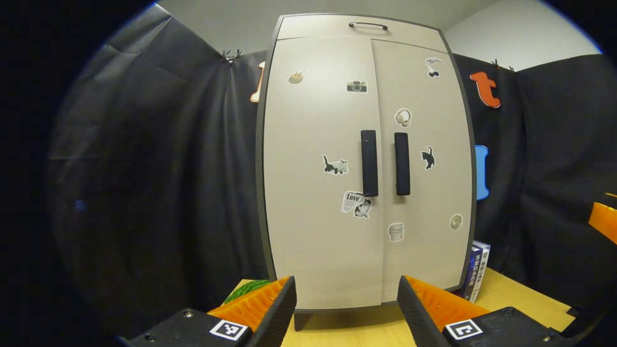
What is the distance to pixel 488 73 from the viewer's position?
0.56 m

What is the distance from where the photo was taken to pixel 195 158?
625 millimetres

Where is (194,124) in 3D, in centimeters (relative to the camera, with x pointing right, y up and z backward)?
(-39.8, 19.3, -61.0)

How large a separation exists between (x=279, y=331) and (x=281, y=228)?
208 mm

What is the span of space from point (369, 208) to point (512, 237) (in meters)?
1.11

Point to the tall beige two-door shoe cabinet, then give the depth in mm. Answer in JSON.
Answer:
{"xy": [365, 168], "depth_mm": 256}

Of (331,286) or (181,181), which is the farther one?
(181,181)

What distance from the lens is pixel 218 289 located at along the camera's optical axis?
0.65 meters

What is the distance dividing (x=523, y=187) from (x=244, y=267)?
1.37 metres

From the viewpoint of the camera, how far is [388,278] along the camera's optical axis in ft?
0.95

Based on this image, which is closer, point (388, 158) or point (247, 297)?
point (247, 297)

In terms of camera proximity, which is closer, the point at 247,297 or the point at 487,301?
the point at 247,297

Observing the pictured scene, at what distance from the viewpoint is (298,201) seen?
283 mm

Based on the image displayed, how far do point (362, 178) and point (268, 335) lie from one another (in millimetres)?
243

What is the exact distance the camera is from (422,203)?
0.29 m

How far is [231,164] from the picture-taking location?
71.5cm

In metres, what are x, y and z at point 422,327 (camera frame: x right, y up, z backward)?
(0.049, -0.081, -0.057)

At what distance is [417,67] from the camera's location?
0.30m
